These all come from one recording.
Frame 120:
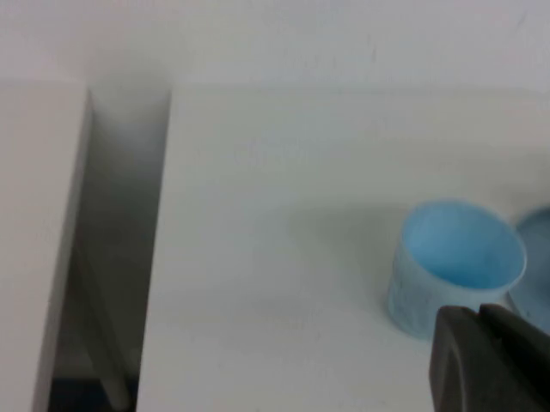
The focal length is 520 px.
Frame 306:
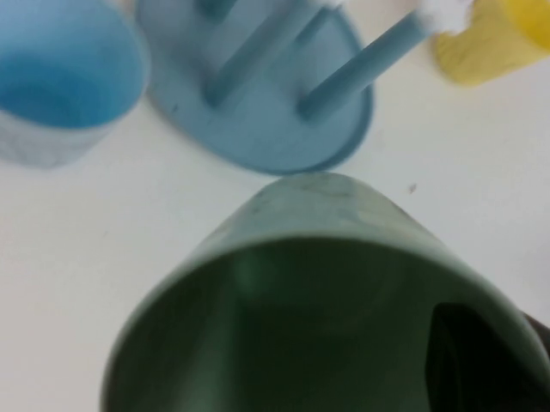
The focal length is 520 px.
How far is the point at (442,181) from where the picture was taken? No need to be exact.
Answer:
From the viewpoint of this photo, the point at (442,181) is 449 mm away.
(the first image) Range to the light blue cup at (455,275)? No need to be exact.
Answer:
The light blue cup at (455,275) is at a depth of 386 mm.
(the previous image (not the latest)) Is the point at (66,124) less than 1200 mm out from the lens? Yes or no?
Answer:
Yes
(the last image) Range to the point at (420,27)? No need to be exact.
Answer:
The depth of the point at (420,27) is 282 mm.
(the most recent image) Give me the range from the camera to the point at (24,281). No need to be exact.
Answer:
The distance between the lens and the point at (24,281) is 271 mm.
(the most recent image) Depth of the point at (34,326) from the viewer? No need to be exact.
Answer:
The estimated depth of the point at (34,326) from the camera is 268 mm.
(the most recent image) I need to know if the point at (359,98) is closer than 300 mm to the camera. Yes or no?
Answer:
No
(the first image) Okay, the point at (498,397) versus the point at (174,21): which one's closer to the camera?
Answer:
In the comparison between the point at (498,397) and the point at (174,21), the closer to the camera is the point at (498,397).
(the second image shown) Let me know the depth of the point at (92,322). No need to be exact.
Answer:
The point at (92,322) is at a depth of 281 mm.
